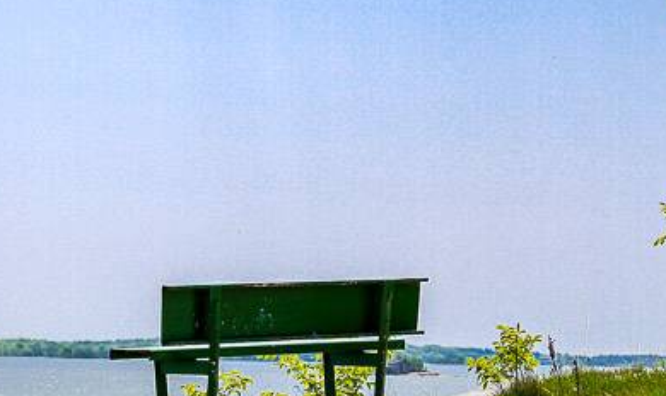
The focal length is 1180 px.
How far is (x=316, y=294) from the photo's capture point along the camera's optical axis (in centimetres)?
1438

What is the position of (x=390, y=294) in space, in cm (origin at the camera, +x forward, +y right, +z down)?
(1481, 70, 121)

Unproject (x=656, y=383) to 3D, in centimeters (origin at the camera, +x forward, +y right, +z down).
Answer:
(1321, 351, 204)

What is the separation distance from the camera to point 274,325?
14136 millimetres

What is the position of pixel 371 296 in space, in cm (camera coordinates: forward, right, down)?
(1492, 48, 124)

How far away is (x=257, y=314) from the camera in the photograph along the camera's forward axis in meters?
13.9

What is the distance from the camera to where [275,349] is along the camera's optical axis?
13.9 metres

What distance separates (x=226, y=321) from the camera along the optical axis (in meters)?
13.6

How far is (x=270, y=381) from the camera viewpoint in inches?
910

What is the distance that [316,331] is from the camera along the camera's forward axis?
574 inches

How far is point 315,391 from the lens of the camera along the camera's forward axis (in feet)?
66.2

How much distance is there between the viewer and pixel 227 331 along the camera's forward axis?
44.9ft
